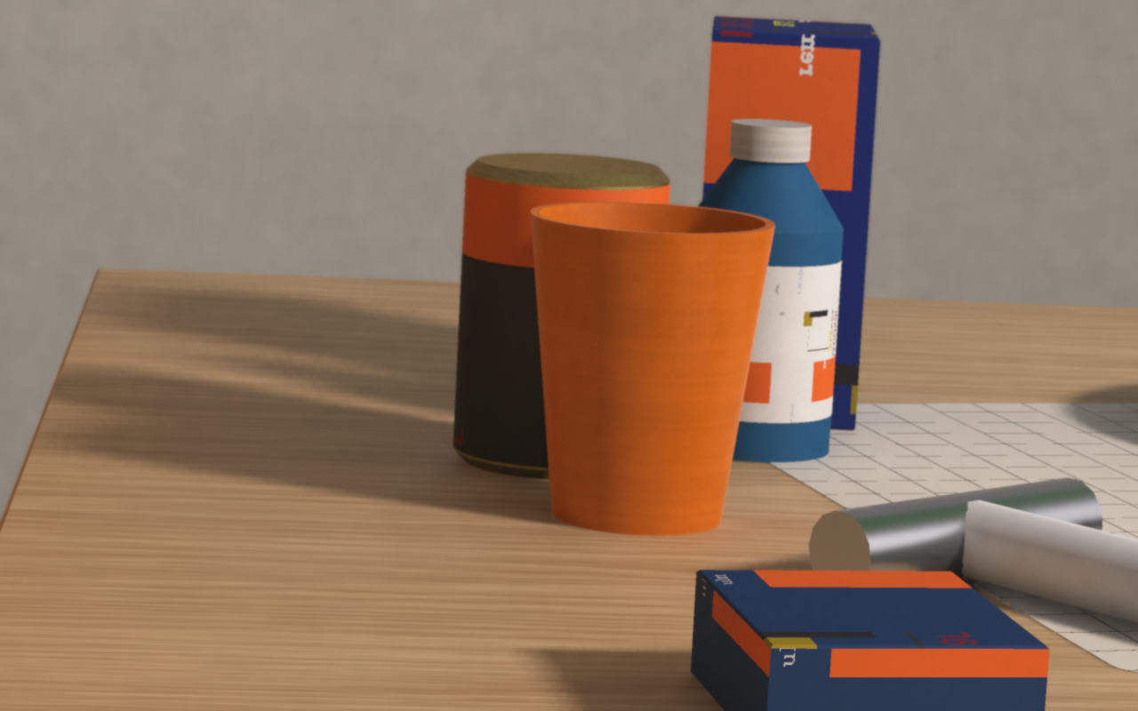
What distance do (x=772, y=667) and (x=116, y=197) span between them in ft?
11.316

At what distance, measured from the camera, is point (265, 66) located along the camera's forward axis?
430.5cm

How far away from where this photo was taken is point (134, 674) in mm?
941

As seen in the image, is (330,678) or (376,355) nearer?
(330,678)

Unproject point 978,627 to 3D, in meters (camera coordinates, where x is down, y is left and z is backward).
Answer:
(0.072, -0.108, -0.914)

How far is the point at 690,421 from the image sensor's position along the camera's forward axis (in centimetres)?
114.2

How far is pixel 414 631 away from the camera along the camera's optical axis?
1004mm

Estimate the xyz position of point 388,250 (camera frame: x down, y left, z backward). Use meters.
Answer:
(-0.134, 0.229, -4.402)

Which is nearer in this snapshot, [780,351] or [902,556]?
[902,556]

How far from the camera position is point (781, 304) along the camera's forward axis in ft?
4.180

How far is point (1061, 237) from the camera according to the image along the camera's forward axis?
4.735m

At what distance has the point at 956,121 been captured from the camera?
4649mm

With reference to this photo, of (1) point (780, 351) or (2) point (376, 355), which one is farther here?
(2) point (376, 355)

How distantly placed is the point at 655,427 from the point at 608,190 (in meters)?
0.113

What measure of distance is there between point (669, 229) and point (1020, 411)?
0.276 m

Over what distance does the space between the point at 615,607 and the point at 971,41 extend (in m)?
3.663

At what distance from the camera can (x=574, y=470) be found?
1.152m

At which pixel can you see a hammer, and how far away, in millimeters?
[993,543], 1083 millimeters
